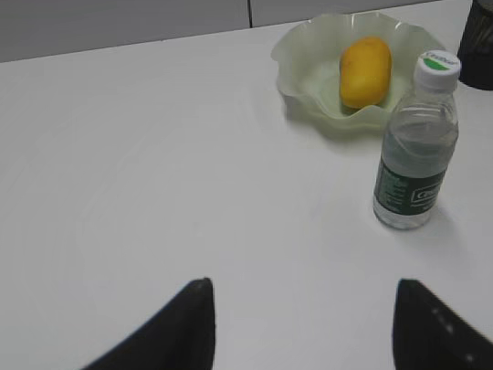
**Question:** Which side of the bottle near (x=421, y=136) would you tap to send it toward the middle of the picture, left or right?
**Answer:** Right.

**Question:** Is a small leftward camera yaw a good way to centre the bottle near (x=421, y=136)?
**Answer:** No.

